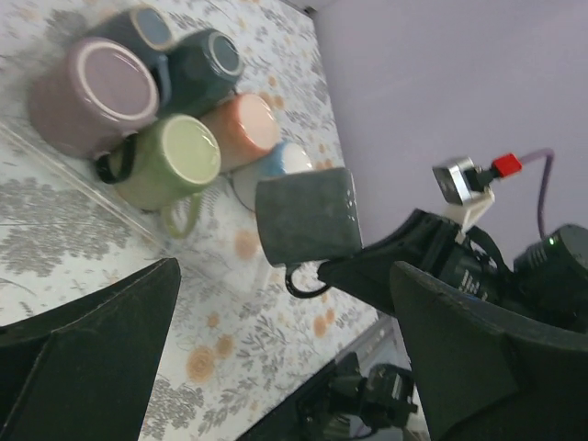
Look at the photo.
What's the additional depth of the surface at (371, 317) compared with the surface at (513, 114)?
Answer: 14.0 cm.
What's the additional depth of the surface at (207, 66) compared with the surface at (427, 266)?
Answer: 6.4 cm.
Tell me the distance between the camera and the surface at (107, 209).
Answer: 37.4 cm.
From where this photo was taken, how far away is the surface at (293, 265)?
Answer: 34.2 cm.
how far between the surface at (293, 265) and the surface at (107, 209)
Answer: 20.4 cm.
i need the depth for the surface at (579, 309)
Answer: 29.1 cm.
